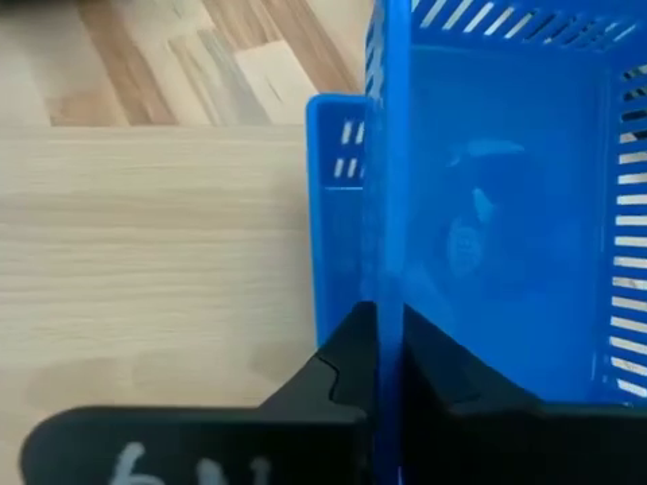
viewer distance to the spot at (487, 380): 2.6 inches.
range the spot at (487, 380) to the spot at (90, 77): 13.2 inches.
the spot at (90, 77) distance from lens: 12.1 inches.
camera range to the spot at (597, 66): 6.7 inches.
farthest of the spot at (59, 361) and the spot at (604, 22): The spot at (59, 361).
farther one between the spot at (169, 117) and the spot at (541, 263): The spot at (169, 117).
